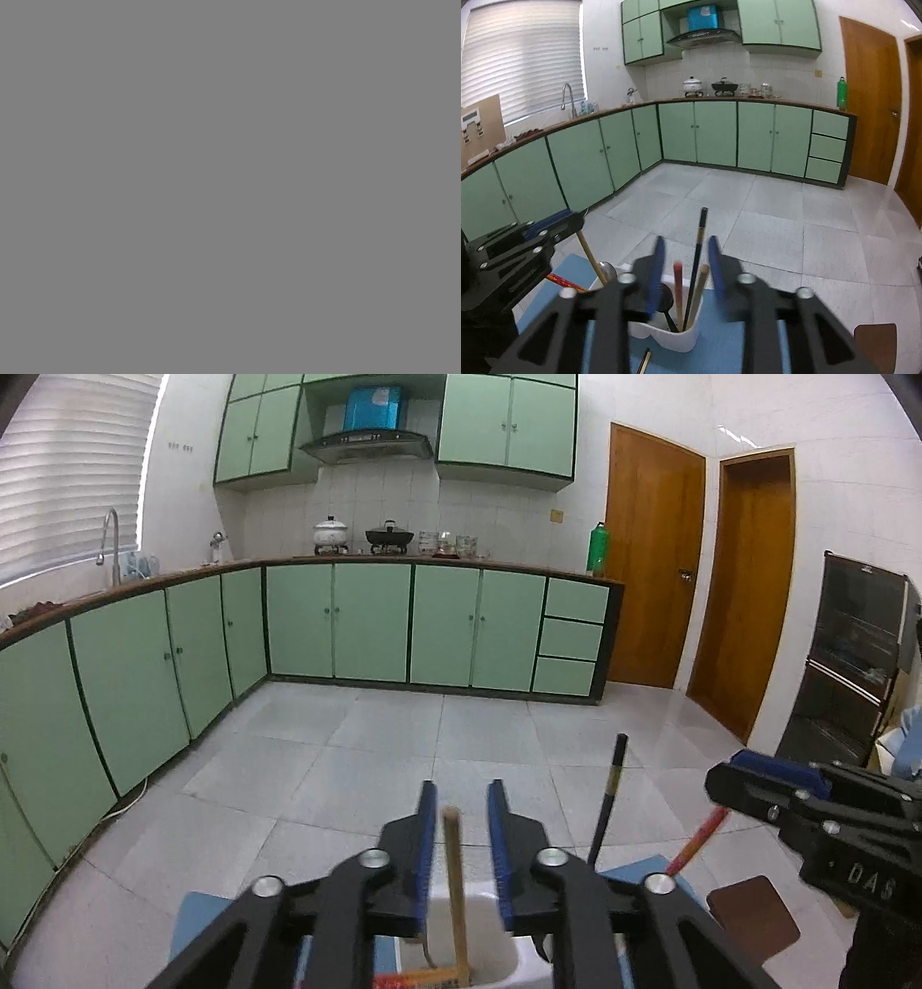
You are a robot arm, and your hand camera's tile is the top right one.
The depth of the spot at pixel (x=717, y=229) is 49.7 inches.
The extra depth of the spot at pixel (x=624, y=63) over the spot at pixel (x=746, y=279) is 78.6 inches.
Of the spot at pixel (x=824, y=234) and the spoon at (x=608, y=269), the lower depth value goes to the spoon at (x=608, y=269).
